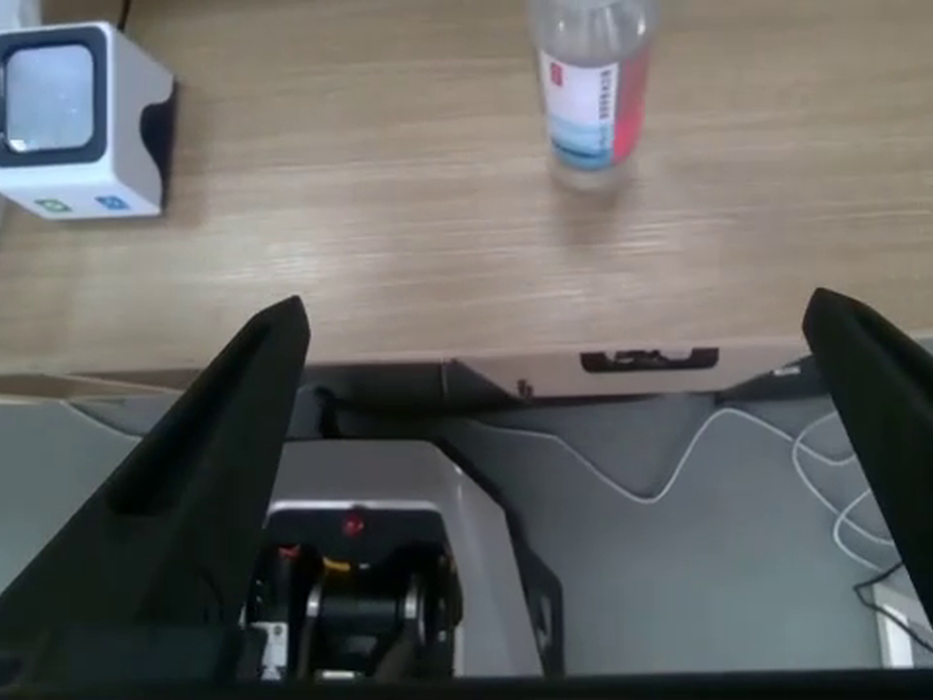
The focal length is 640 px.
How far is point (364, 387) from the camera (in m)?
1.113
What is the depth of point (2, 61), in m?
0.411
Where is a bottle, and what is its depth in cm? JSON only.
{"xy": [593, 35], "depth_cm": 26.6}
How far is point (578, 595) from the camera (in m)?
1.084
